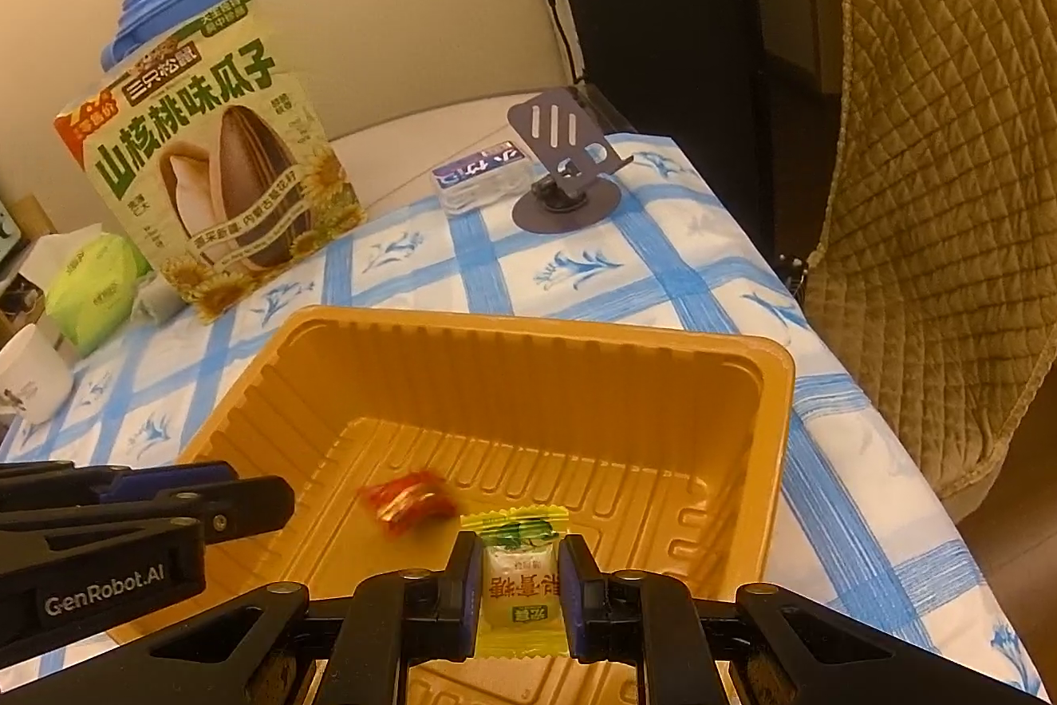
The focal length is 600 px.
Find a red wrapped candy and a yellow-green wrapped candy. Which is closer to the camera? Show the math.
Red wrapped candy: at (406, 501), depth ~ 27.7 cm
Yellow-green wrapped candy: at (518, 572), depth ~ 12.8 cm
Compare the depths: 12.8 < 27.7
Closer to the camera: yellow-green wrapped candy
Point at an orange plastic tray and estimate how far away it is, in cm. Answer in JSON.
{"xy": [777, 365], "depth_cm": 21.7}
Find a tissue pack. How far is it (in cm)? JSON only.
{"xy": [95, 289], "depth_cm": 54.7}
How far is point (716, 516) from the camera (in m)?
0.247
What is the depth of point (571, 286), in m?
0.386
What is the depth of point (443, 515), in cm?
29.0
